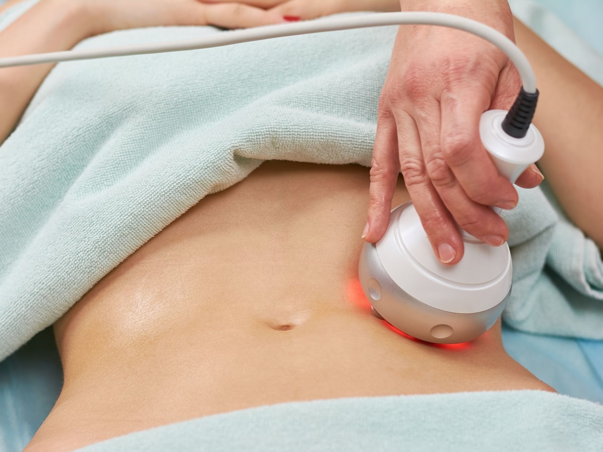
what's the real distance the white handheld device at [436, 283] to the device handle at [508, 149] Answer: about 102 mm
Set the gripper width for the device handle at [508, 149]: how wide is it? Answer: about 35 mm
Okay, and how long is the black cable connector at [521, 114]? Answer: about 31 mm
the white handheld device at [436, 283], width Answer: about 92 mm
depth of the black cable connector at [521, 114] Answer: about 439 mm
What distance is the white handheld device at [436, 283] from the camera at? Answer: about 498 mm
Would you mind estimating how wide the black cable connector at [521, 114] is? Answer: about 14 mm
